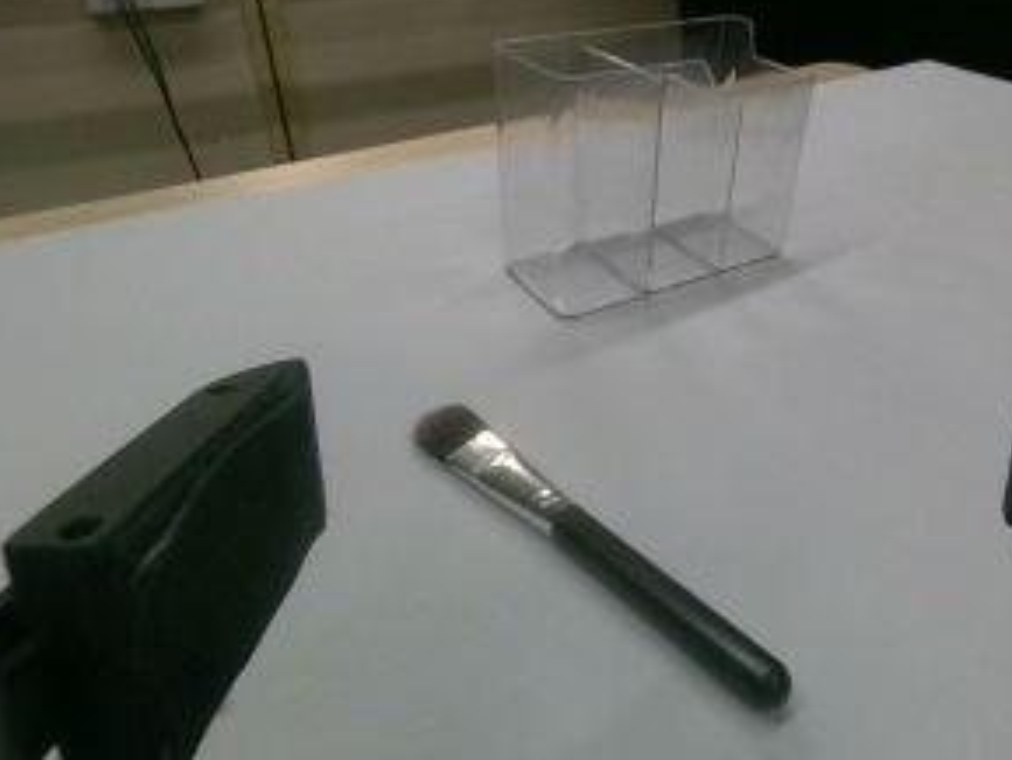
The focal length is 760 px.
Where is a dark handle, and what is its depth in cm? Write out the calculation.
Position in the image: (733, 660)
Edge pixels: (560, 513), (783, 699)
Size in the image = √((783 - 560)² + (699 - 513)²) = 290 px
Actual size ≈ 7.5 cm
Distance = focal length × actual size / size in the image = 760 × 7.5 / 290 = 19.7 cm
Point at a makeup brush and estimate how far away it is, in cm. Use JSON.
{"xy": [456, 436], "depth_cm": 25.0}
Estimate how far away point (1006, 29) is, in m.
1.009
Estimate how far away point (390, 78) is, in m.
1.540
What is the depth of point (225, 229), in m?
0.385
